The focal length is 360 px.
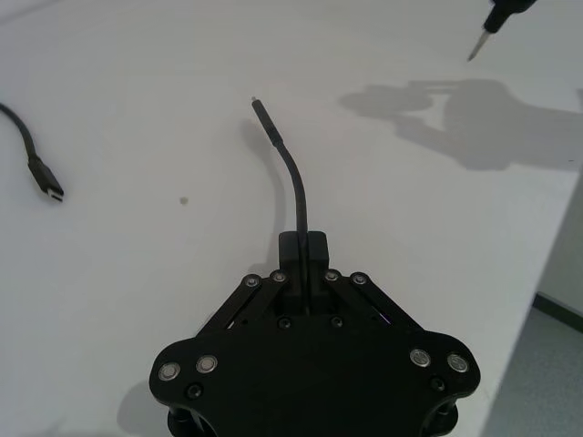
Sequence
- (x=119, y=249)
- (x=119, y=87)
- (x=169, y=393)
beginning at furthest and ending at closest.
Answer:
(x=119, y=87)
(x=119, y=249)
(x=169, y=393)

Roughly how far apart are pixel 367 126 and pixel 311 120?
0.04 meters

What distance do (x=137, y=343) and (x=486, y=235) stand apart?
18.4 cm

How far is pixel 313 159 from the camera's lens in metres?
0.23

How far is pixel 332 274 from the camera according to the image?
0.15m

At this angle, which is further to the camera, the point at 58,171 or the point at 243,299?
the point at 58,171

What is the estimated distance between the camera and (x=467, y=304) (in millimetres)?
168

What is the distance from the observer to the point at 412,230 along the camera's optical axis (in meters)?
0.20

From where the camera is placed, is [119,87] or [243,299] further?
[119,87]

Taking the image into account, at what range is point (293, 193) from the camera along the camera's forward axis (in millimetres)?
214

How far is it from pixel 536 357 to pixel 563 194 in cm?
89.2

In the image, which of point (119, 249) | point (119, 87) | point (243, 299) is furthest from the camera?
point (119, 87)

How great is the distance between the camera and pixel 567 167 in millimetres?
218

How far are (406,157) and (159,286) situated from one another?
165 millimetres

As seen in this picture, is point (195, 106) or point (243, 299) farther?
point (195, 106)

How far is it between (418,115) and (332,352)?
20.6 centimetres

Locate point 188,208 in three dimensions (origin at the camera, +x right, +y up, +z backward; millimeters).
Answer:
(-60, 6, -209)

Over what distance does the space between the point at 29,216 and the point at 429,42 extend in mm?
330

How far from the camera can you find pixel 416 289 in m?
0.17

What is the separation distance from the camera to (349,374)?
9.1 centimetres

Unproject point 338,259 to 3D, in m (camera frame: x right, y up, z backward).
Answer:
(0.025, -0.020, -0.187)

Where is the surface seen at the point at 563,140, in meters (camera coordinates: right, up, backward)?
(0.179, 0.052, -0.233)

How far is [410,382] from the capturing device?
88 mm
